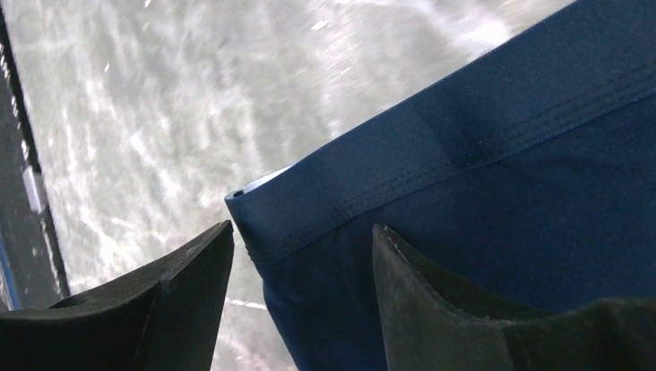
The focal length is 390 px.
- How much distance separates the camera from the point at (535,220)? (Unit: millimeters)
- The point at (535,220) is at a depth of 125mm.
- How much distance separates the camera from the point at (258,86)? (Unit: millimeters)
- The point at (258,86) is at a depth of 163mm.
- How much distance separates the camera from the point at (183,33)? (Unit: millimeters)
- The point at (183,33) is at a depth of 172mm.
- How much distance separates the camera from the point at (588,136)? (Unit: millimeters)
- The point at (588,136) is at a depth of 116mm.
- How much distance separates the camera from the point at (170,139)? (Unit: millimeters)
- The point at (170,139) is at a depth of 190mm.
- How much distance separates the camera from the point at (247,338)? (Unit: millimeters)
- The point at (247,338) is at a depth of 201mm.
